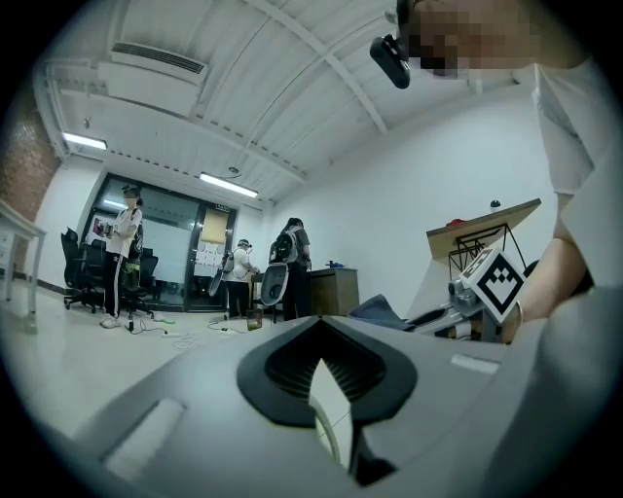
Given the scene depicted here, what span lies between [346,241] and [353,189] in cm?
82.5

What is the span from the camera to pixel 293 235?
1.670 m

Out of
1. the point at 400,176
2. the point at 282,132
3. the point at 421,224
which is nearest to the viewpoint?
the point at 421,224

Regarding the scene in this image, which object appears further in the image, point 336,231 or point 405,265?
point 336,231

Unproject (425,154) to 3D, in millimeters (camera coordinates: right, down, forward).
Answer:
(1401, -1168, 1402)

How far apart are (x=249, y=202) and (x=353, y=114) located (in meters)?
3.037

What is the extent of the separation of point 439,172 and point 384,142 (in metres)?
1.008

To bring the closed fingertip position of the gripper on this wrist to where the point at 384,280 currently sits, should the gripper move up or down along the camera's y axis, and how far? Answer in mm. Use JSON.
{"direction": "down", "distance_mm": 339}

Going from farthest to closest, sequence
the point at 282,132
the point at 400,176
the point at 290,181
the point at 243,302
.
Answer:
the point at 290,181 → the point at 243,302 → the point at 282,132 → the point at 400,176

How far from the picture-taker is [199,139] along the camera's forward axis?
1.807 metres

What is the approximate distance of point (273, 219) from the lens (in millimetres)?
3687

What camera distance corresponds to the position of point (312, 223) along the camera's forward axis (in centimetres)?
261.7

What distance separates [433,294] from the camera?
118.4 cm

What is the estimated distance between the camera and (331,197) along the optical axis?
240.8 centimetres

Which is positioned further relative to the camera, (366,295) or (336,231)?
(336,231)

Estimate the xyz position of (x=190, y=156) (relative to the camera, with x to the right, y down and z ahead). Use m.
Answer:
(-2.398, -1.758, 2.064)

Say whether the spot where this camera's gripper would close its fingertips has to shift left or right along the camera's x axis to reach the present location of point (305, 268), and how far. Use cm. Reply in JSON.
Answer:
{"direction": "left", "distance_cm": 11.3}

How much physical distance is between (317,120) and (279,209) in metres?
2.168

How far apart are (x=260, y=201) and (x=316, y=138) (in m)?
2.321

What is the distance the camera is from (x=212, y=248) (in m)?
3.023

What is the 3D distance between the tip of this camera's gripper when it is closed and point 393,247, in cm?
173.3

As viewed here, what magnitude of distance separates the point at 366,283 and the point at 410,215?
3.174 ft

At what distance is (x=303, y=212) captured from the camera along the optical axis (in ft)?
9.413

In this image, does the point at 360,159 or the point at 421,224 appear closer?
the point at 421,224

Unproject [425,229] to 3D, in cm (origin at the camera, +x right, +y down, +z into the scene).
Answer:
(120.0, -19.1, 135.9)

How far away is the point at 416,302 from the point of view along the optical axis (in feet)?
4.221

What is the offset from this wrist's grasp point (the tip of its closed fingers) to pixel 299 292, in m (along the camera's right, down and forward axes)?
(-0.170, 0.438, 1.426)
